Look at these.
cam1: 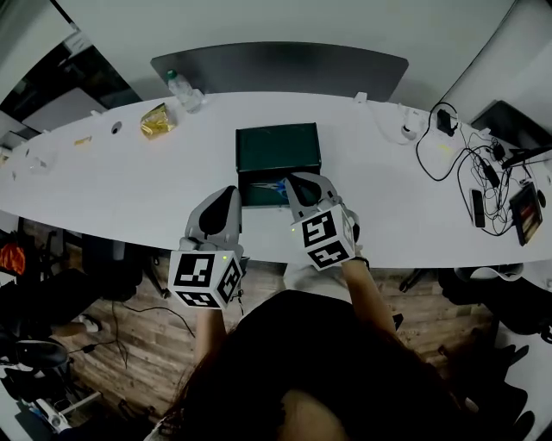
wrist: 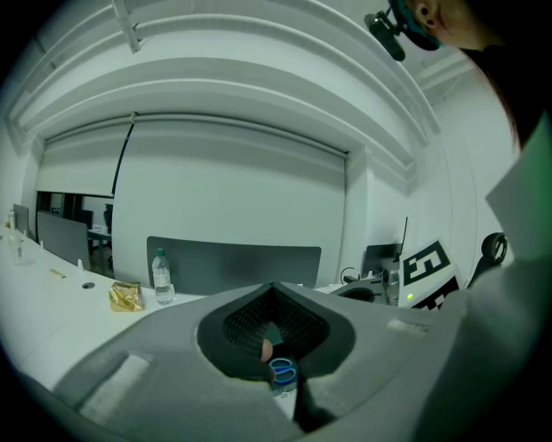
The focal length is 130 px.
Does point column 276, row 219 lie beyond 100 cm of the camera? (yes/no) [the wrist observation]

no

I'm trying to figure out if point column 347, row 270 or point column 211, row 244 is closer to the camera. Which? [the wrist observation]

point column 211, row 244

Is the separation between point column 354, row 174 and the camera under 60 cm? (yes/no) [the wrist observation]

no

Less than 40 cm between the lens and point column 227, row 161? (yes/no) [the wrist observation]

no

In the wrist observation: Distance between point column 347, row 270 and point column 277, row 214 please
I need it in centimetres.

72.0

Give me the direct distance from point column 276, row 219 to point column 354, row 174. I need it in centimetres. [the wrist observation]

79.1

